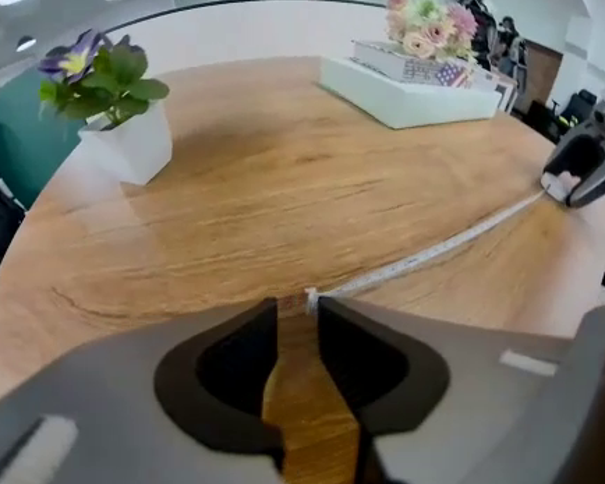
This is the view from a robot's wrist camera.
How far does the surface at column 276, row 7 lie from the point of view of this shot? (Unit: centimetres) 46.4
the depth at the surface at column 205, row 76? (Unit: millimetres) 447
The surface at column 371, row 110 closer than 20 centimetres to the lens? No.
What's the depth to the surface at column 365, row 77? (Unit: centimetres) 24.6
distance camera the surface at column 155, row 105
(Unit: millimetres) 141
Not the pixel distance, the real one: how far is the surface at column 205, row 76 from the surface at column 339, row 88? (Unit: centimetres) 41.8
